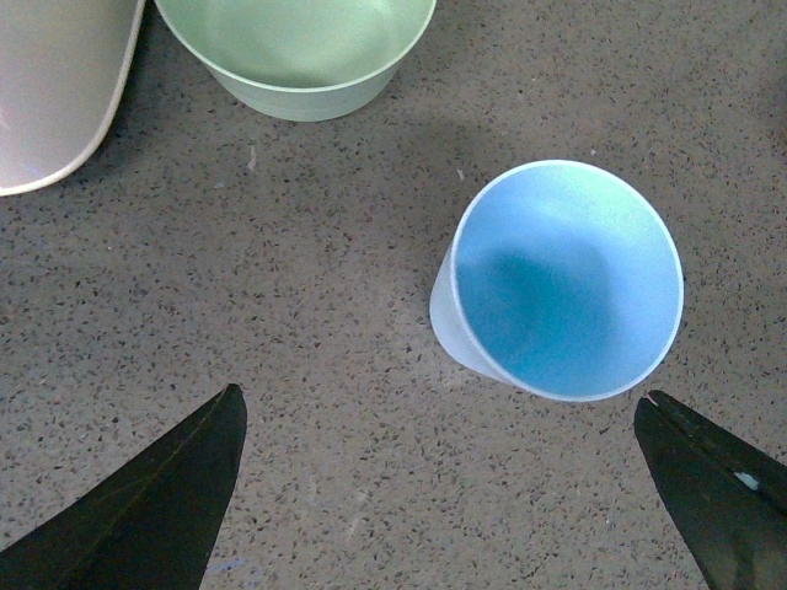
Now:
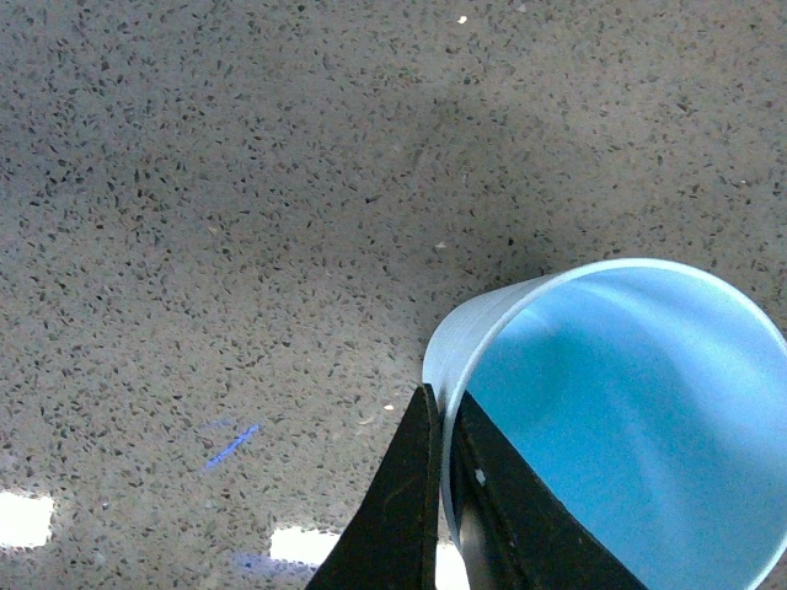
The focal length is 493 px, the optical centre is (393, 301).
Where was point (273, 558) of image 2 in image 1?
out of view
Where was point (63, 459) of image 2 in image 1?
out of view
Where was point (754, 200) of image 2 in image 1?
out of view
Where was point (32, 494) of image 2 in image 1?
out of view
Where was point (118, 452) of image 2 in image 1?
out of view
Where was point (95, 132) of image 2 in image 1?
[406, 399]
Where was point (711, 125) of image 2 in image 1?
out of view
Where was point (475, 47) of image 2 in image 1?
hidden
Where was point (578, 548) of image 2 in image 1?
on the gripper
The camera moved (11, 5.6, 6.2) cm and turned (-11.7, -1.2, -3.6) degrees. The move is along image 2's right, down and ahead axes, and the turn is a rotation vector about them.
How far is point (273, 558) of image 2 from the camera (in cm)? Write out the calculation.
In image 1: out of view, so can't triangulate
Depth by eye ≈ 17.4 cm
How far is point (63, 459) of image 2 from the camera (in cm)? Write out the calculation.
In image 1: out of view, so can't triangulate
Depth by eye ≈ 16.5 cm
